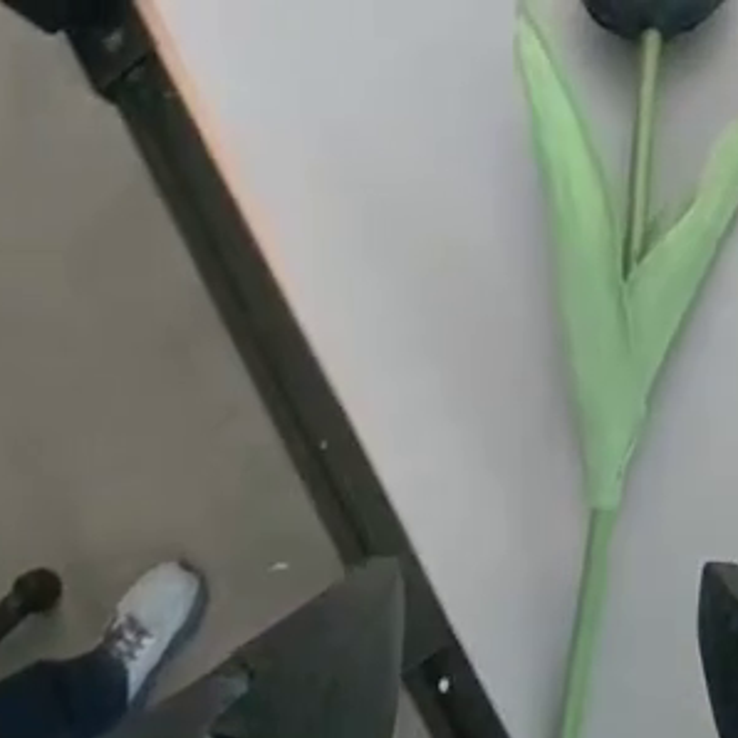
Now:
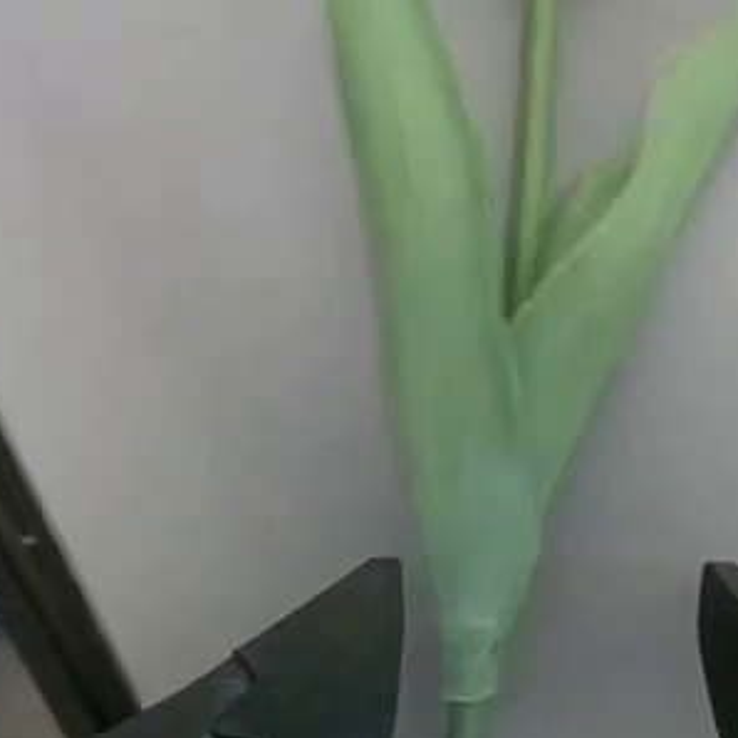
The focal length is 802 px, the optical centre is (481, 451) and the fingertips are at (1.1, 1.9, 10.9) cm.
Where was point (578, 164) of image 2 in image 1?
[669, 194]
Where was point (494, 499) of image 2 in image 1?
[617, 388]
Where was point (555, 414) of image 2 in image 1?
[651, 341]
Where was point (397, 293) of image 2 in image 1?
[566, 258]
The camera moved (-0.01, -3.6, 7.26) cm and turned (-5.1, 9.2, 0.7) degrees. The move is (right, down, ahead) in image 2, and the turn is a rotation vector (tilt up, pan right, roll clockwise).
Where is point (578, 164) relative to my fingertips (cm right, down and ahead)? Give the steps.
In image 1: (669, 194)
Lens distortion: small
With the camera's turn undone = (669, 194) rotated by (5.1, -9.2, -0.7) degrees = (537, 118)
Shift in y = 118 - 164 = -46 px
Pixels from centre = 118 - 451 = -333 px
Depth = (focal length × move down - pixels from centre × move ahead) / shift = (802 × (-3.6) - (-333) × 7.26) / (-46) = (-2887.2 - (-2417.58)) / (-46) = -469.62 / (-46) = 10.2 cm
Right of the camera = (x - centre x) × depth / focal length = (578 - 481) × 10.2 / 802 = 1.2 cm
Down from the camera = (y - centre y) × depth / focal length = (164 - 451) × 10.2 / 802 = -3.7 cm
From the fingertips = (right, down, depth) - fingertips = (1.2, -3.7, 10.2) - (1.1, 1.9, 10.9) = (0.1, -5.6, -0.7) cm
Between the fingers? no
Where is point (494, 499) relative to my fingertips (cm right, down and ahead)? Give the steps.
In image 1: (617, 388)
Lens distortion: small
With the camera's turn undone = (617, 388) rotated by (5.1, -9.2, -0.7) degrees = (486, 316)
Shift in y = 316 - 499 = -183 px
Pixels from centre = 316 - 451 = -135 px
Depth = (focal length × move down - pixels from centre × move ahead) / shift = (802 × (-3.6) - (-135) × 7.26) / (-183) = (-2887.2 - (-980.1)) / (-183) = -1907.1 / (-183) = 10.4 cm
Right of the camera = (x - centre x) × depth / focal length = (494 - 481) × 10.4 / 802 = 0.2 cm
Down from the camera = (y - centre y) × depth / focal length = (499 - 451) × 10.4 / 802 = 0.6 cm
From the fingertips = (right, down, depth) - fingertips = (0.2, 0.6, 10.4) - (1.1, 1.9, 10.9) = (-0.9, -1.3, -0.5) cm
Between the fingers? maybe
